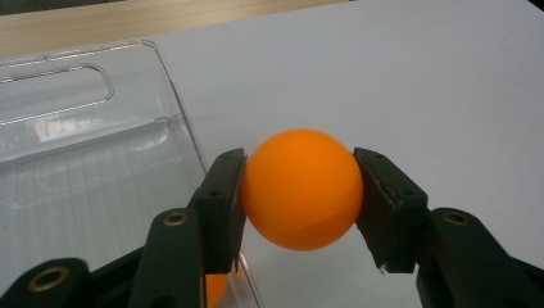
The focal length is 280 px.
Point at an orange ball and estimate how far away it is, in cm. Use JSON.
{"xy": [303, 177], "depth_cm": 6.9}
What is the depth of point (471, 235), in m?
0.060
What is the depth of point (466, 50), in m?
0.351
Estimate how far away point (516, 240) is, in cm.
22.4
